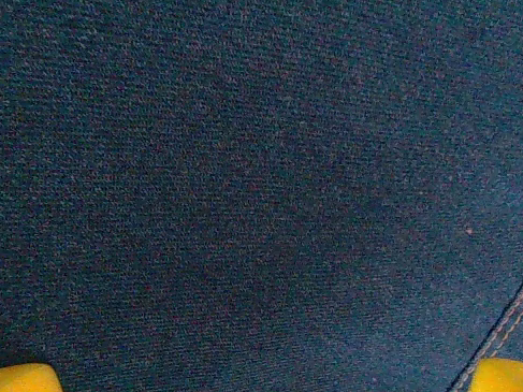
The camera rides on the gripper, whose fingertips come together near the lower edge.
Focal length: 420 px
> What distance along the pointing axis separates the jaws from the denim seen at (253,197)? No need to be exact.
The approach-axis offset between the TCP and the denim seen at (253,197) is 2 cm.
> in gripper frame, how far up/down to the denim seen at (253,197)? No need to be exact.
The up/down move of the end effector in its own frame that lines it up with the denim seen at (253,197) is 4 cm up.
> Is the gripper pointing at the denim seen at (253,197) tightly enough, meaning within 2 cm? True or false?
false
